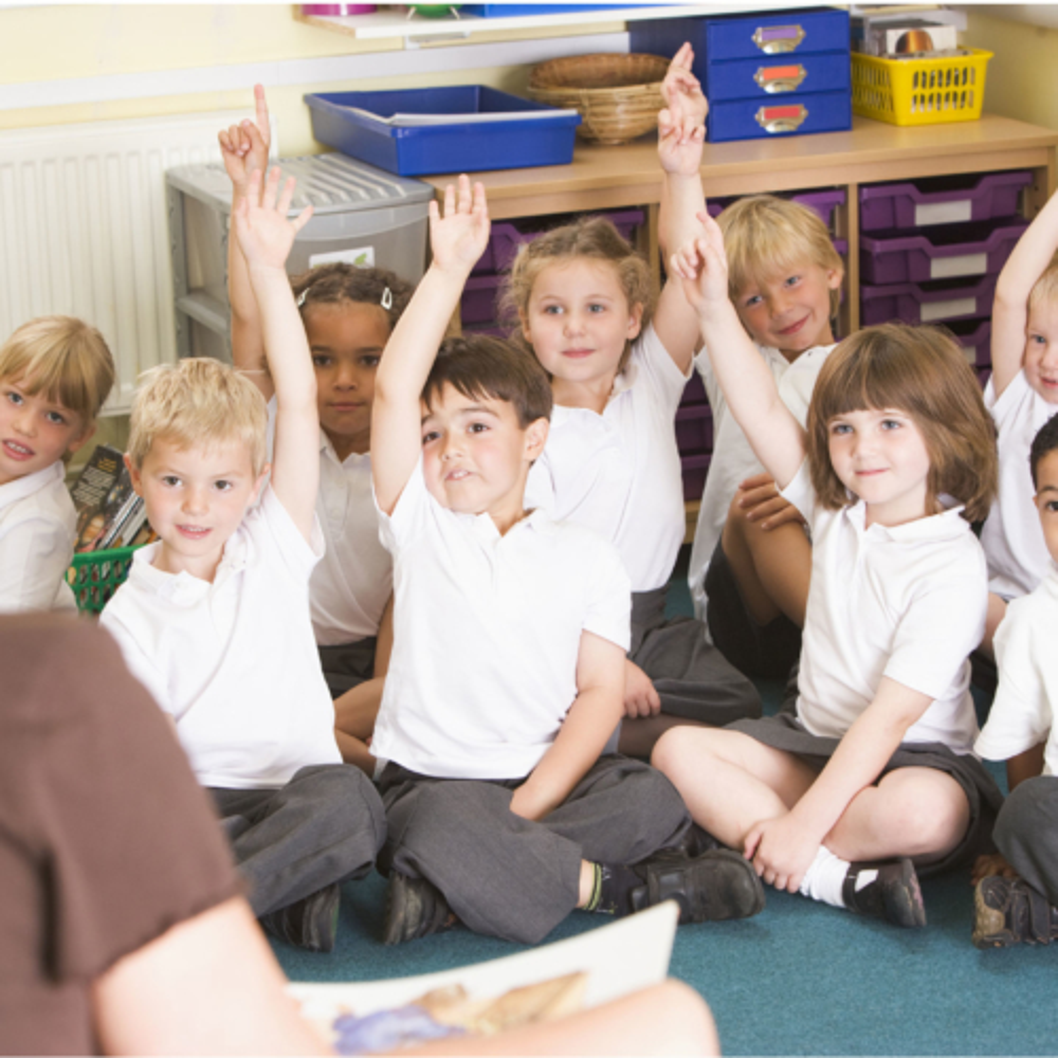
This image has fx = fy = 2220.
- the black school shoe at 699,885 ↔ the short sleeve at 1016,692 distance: 0.41 m
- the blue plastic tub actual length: 0.38 m
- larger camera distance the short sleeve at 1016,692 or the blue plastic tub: the blue plastic tub
